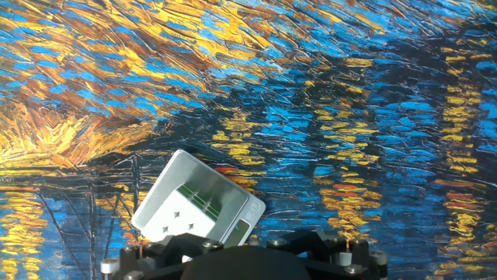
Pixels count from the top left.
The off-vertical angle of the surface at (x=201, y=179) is 89 deg.
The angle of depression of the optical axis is 89 deg.
